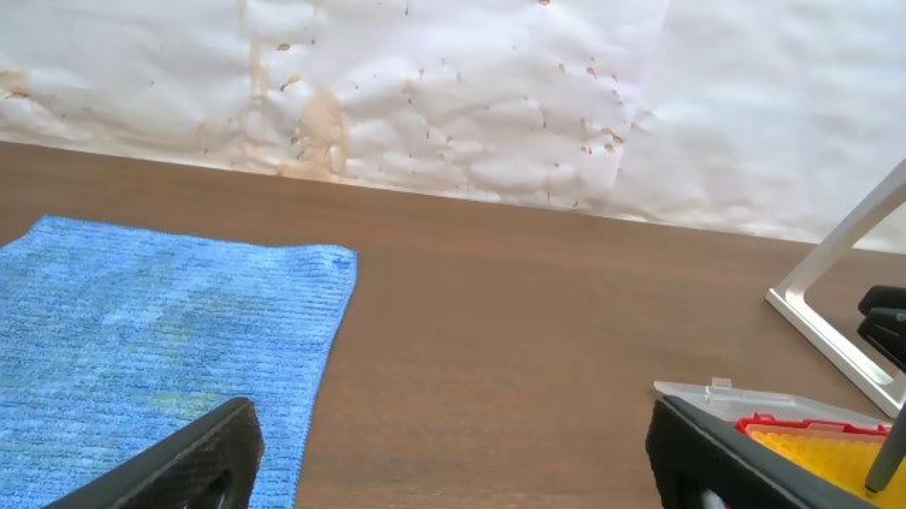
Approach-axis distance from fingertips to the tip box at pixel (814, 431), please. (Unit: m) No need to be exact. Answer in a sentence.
That'd be 0.13 m.
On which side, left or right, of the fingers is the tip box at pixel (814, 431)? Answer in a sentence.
It's right for the tip box at pixel (814, 431).
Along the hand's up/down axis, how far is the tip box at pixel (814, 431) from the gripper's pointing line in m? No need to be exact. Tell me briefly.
Around 0.13 m down, I think.
